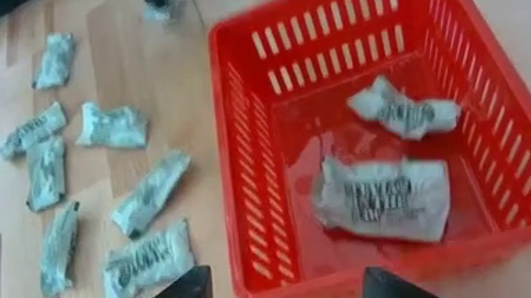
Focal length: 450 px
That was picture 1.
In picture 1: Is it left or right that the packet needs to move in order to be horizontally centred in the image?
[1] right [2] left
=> [2]
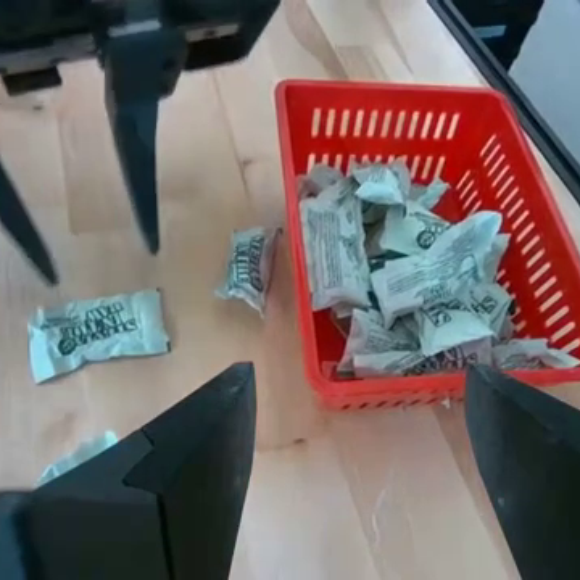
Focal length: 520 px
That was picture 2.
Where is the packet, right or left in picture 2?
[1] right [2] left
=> [2]
